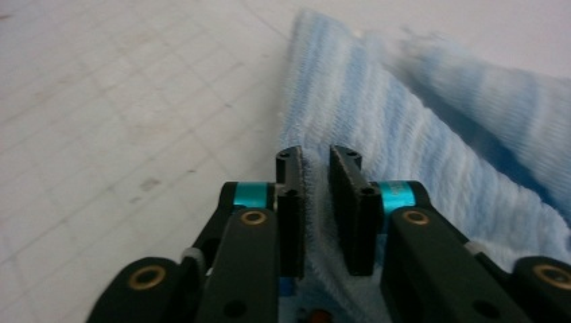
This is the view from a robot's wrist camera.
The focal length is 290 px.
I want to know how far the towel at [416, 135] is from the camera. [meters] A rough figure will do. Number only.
0.12

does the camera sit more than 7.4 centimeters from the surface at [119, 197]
yep

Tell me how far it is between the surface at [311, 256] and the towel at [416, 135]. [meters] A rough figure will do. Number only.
0.07

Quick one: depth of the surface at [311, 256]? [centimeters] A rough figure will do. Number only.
9

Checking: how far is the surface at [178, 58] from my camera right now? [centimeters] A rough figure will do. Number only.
18

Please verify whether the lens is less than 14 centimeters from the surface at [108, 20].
nope

